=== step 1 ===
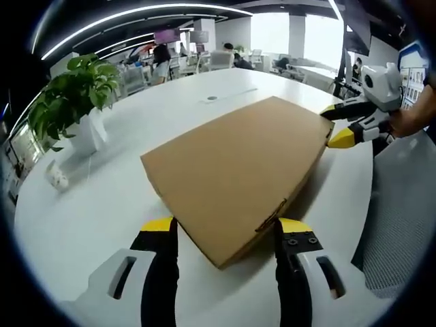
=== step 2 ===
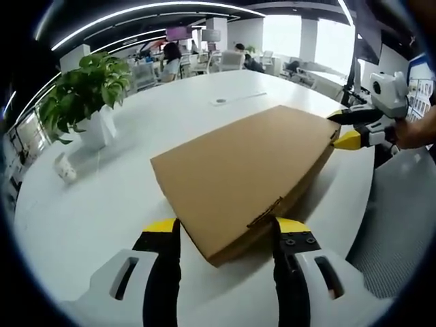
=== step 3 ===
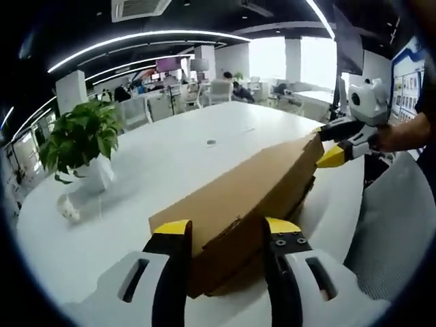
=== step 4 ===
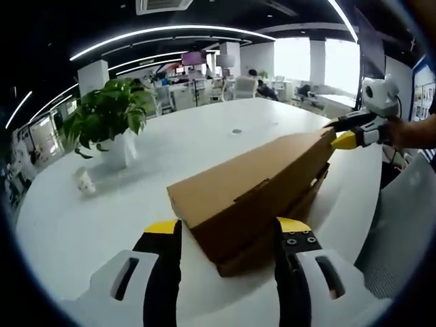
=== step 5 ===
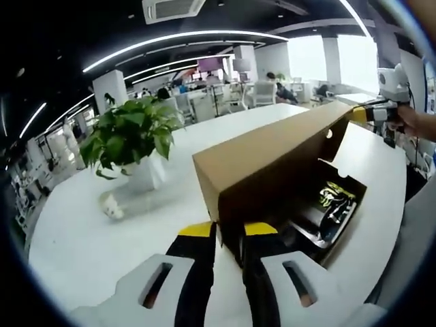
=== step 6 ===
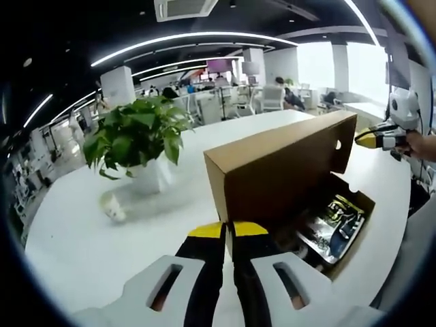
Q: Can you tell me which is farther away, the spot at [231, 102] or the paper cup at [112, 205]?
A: The spot at [231, 102].
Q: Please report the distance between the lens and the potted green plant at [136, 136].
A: Approx. 32cm.
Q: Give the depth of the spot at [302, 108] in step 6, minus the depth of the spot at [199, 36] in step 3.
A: -99cm.
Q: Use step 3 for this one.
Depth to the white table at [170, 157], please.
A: Approx. 53cm.
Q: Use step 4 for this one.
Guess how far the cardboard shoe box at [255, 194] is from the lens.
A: Approx. 12cm.
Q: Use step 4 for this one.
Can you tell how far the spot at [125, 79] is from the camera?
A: Approx. 32cm.
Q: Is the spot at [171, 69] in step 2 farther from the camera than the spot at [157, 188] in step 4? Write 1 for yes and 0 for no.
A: 1
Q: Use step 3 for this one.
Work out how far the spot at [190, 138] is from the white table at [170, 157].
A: Approx. 16cm.
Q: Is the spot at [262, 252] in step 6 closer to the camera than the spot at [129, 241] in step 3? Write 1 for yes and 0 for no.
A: 1
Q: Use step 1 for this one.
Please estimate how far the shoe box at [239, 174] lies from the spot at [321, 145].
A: Approx. 13cm.
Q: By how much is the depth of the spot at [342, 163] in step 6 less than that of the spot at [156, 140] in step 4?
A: 34cm.
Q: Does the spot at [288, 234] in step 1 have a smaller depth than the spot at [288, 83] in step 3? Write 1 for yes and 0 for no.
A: 1
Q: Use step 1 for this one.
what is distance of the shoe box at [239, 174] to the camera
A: Approx. 14cm.
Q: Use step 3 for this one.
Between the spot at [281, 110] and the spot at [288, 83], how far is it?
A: Approx. 111cm.
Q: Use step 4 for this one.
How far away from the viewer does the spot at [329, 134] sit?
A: Approx. 19cm.
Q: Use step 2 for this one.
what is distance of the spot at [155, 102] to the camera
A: Approx. 59cm.
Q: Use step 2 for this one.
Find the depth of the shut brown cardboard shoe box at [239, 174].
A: Approx. 14cm.
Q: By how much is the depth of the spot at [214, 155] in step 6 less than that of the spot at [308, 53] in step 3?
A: 300cm.
